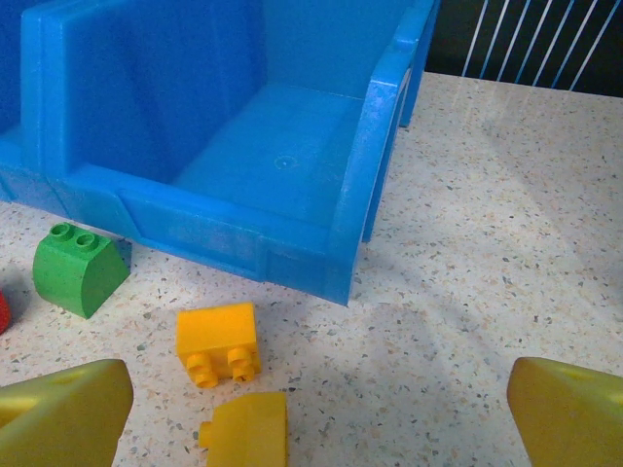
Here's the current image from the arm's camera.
EE vertical move in image to aim at the blue tray near (215,131): Up
the blue tray near (215,131) offset left or right of the gripper: Left: 3.1 inches
approach-axis distance from the jaw tips to the blue tray near (215,131): 9.1 inches
fingertip plane to the green brick near (79,267): 3.3 inches
